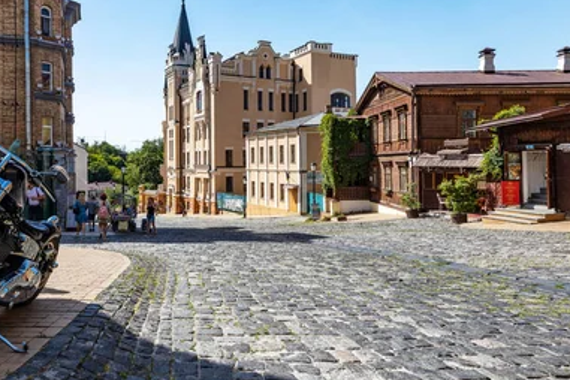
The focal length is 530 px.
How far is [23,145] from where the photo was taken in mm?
25111

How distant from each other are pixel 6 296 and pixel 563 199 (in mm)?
21710

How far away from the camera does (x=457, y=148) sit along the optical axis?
96.6 feet

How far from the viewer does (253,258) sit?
1171 centimetres

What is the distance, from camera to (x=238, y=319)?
5.87 meters

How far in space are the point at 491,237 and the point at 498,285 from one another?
28.4 feet

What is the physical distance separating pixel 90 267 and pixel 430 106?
986 inches

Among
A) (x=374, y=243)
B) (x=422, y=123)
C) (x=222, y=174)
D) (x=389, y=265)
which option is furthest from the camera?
(x=222, y=174)

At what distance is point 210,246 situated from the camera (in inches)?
582

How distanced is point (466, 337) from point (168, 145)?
6689cm

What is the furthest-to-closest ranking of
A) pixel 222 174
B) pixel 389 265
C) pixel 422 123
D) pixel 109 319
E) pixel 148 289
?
pixel 222 174, pixel 422 123, pixel 389 265, pixel 148 289, pixel 109 319

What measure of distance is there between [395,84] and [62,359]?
99.6ft

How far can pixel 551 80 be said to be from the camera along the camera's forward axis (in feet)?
107

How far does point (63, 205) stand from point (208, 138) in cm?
3297

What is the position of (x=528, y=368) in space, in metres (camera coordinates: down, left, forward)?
(1.46, -1.97, 4.44)

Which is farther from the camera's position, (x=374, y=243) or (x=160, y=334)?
(x=374, y=243)

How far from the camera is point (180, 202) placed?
64461mm

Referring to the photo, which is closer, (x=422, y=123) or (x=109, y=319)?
(x=109, y=319)

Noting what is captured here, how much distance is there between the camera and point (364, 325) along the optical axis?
5729mm

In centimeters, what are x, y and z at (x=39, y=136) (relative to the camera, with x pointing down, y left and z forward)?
(-271, 1249, 2584)

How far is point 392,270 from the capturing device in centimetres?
984

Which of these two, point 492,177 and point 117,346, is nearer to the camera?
point 117,346

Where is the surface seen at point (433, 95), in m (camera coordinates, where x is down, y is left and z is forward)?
(-5.25, -8.14, 30.42)
